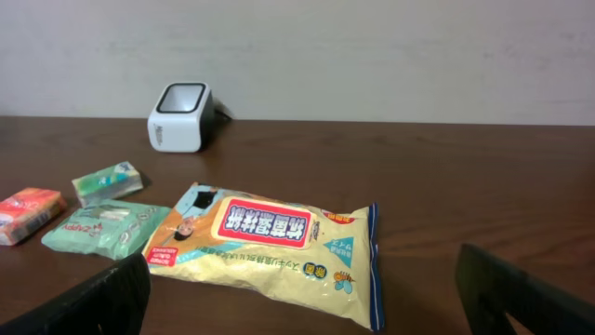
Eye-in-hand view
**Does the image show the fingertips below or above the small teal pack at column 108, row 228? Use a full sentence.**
In the image, the fingertips are below the small teal pack at column 108, row 228.

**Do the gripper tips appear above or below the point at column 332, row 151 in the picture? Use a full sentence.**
The gripper tips appear below the point at column 332, row 151 in the picture.

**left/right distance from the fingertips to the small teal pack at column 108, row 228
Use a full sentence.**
To line the gripper up with the small teal pack at column 108, row 228, it needs to move 19.2 cm left.

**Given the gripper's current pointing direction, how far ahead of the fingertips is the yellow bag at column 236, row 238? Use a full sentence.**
The approach depth from the fingertips to the yellow bag at column 236, row 238 is about 14.9 cm.

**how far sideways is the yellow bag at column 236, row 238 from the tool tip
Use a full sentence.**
The lateral move that lines the hand up with the yellow bag at column 236, row 238 is 5.4 cm left.

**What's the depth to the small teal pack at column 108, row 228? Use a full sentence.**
The distance from the camera to the small teal pack at column 108, row 228 is 30.6 cm.

